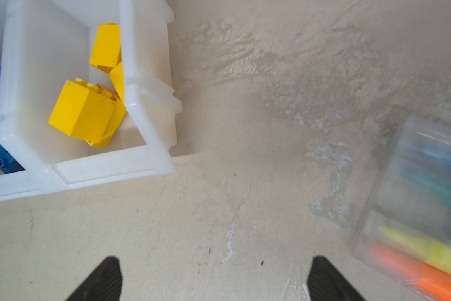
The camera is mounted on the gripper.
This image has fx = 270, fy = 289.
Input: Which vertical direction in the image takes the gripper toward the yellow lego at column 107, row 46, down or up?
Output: up
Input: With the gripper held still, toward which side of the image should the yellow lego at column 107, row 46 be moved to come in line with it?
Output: right
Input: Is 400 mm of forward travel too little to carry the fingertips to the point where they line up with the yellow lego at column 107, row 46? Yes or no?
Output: no
